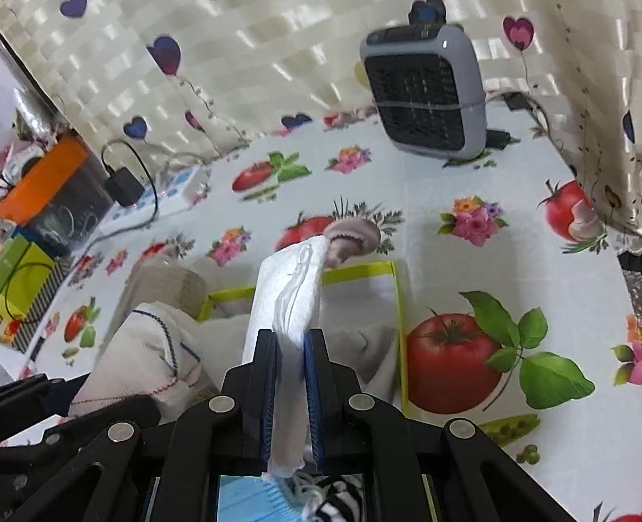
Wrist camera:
Depth to pixel (249, 143), please. In cm, please.
Answer: 51.5 centimetres.
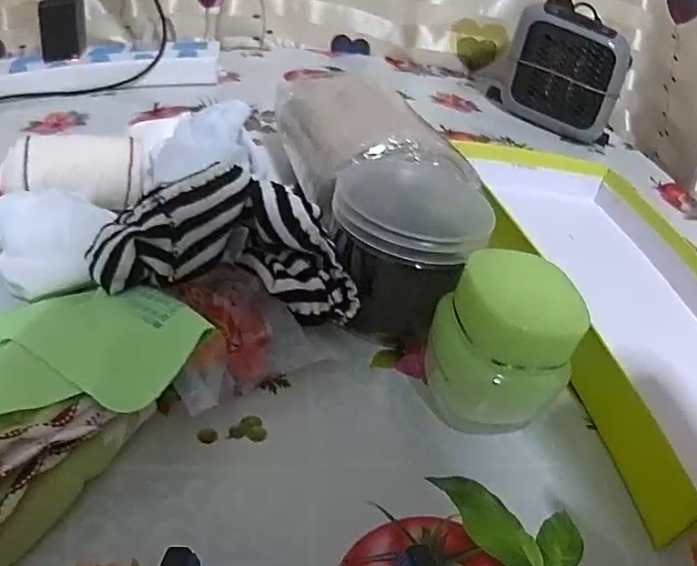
Depth to pixel (544, 380), please. In cm, please.
Answer: 20.2 centimetres.
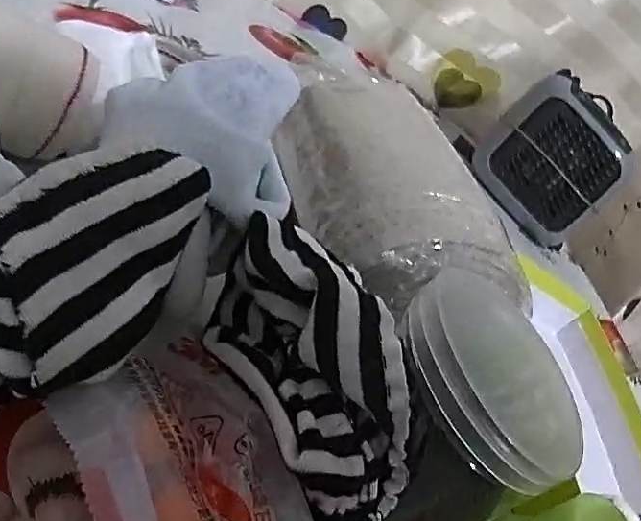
Depth to pixel (439, 29), please. In cm, please.
Answer: 55.6 centimetres.
